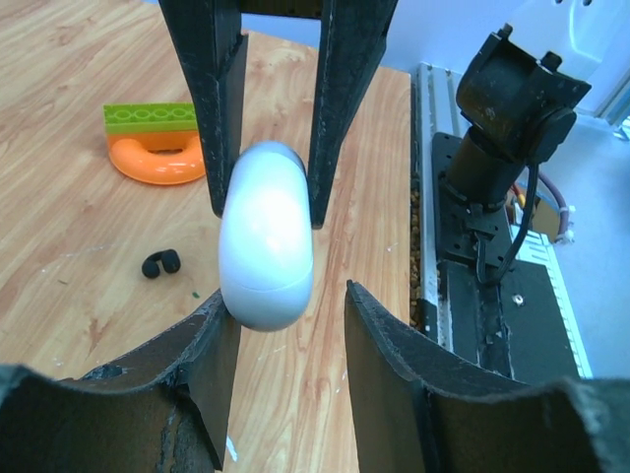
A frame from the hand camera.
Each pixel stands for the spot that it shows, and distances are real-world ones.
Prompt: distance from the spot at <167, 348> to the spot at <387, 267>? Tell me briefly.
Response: That's roughly 0.281 meters.

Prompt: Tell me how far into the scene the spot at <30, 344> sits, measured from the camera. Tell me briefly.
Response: It's roughly 0.244 meters from the lens.

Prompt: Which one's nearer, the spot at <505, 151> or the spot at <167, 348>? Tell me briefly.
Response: It looks like the spot at <167, 348> is nearer.

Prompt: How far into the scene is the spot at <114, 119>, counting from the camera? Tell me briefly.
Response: Around 0.357 meters.

